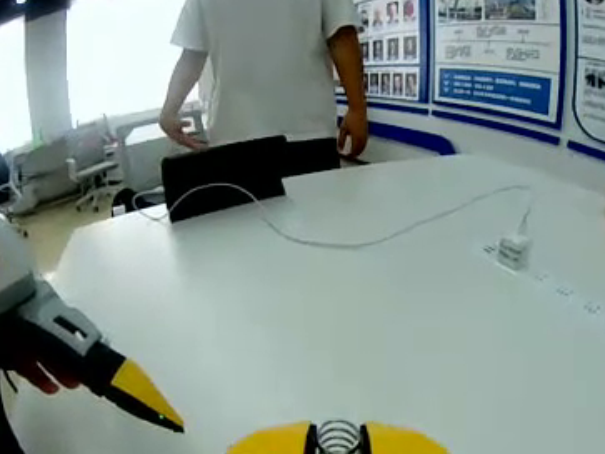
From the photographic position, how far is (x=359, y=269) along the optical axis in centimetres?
41.3

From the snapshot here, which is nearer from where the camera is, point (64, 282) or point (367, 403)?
point (367, 403)

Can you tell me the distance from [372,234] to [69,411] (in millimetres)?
440

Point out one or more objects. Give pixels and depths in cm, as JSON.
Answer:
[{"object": "white T-shirt", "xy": [269, 32], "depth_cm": 83.3}]

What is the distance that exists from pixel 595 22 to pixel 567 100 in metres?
0.57

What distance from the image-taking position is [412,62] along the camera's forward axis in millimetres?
2828

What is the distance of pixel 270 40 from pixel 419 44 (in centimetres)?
241.3

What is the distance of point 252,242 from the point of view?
49.8 centimetres

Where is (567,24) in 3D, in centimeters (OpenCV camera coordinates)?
(153.3, -129.2, 140.0)

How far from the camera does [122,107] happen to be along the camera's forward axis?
12.410 ft

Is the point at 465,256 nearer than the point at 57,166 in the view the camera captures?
Yes

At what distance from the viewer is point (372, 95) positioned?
3.54 metres

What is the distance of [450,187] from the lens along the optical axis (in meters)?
0.69

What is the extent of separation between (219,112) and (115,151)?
3.26 meters

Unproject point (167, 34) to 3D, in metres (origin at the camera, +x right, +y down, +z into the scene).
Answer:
(-1.747, -2.441, 3.725)

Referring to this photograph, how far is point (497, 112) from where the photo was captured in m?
2.15

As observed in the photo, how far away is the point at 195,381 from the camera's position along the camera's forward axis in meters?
0.26

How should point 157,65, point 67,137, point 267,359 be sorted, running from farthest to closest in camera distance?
point 157,65, point 67,137, point 267,359
